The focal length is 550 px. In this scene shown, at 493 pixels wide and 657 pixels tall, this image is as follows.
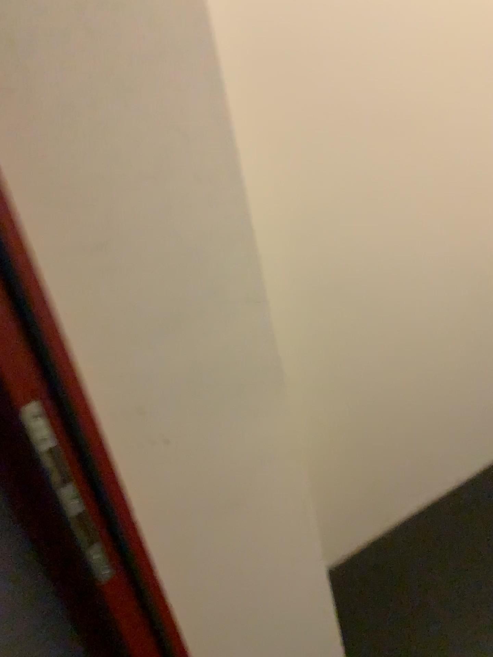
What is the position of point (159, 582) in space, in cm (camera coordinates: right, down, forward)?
(-10, 32, 66)

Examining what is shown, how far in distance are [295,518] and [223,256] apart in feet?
1.51

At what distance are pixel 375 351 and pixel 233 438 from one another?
2.49 ft

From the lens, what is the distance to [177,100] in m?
0.59

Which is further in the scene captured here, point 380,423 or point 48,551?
point 380,423

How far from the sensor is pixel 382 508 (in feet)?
5.24

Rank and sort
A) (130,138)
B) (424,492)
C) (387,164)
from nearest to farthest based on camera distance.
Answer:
(130,138) → (387,164) → (424,492)

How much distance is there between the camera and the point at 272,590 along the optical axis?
0.86 meters

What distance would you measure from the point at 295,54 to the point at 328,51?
0.08 metres

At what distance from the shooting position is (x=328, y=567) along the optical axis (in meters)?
1.53

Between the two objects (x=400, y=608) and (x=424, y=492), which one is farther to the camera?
(x=424, y=492)

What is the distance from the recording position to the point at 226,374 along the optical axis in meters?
0.70

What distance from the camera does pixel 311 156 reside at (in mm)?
1149

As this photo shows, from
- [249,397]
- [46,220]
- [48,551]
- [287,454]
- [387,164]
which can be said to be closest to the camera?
[46,220]

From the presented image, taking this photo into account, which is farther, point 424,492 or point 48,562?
point 424,492

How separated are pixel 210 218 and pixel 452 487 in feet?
4.71

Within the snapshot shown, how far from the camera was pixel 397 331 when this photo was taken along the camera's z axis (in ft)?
4.65

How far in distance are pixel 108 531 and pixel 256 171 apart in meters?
0.76

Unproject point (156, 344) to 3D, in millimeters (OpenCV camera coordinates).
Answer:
(-100, 25, 614)

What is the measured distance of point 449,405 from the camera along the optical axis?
1608mm

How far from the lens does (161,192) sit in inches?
23.3

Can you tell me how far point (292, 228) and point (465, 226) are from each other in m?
0.53

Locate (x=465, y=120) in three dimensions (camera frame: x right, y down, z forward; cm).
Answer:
(53, -48, 132)
